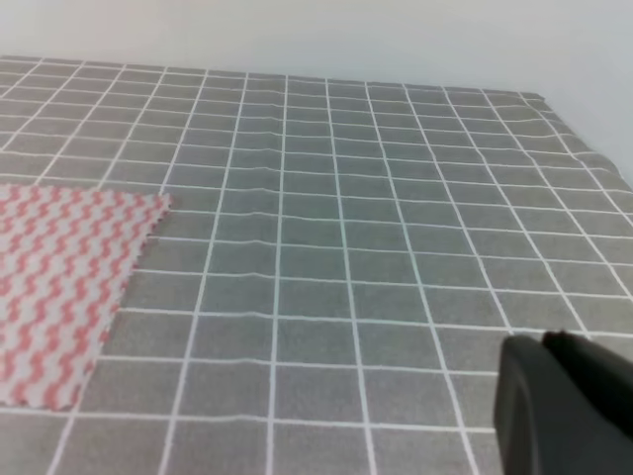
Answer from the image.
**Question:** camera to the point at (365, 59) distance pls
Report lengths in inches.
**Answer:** Estimated at 28 in.

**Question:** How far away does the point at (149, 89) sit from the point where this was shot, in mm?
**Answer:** Depth: 660 mm.

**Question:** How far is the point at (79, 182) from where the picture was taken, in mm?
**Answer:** Close to 477 mm.

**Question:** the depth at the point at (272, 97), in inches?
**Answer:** It's 27 in away.

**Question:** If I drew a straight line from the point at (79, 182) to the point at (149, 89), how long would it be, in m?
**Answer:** Roughly 0.22 m in a straight line.

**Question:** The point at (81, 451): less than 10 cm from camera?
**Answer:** No.

